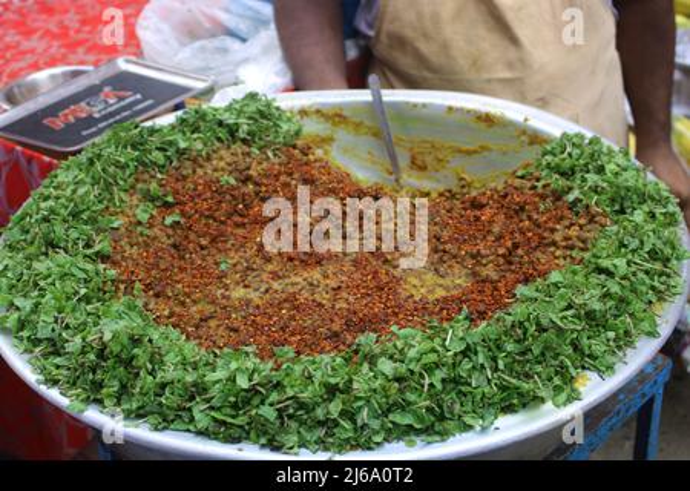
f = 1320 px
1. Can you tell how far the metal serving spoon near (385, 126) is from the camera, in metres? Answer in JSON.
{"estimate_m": 1.51}
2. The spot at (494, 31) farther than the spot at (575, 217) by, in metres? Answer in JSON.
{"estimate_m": 0.22}
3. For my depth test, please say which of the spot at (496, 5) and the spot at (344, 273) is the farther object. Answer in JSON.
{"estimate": "spot at (496, 5)"}
